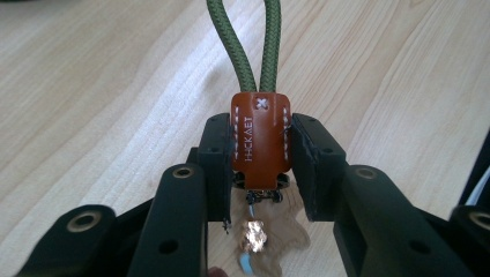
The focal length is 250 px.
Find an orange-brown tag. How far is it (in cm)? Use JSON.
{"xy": [260, 112], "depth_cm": 9.8}
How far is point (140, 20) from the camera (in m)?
0.159
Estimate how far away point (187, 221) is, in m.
0.057
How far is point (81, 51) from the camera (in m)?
0.149
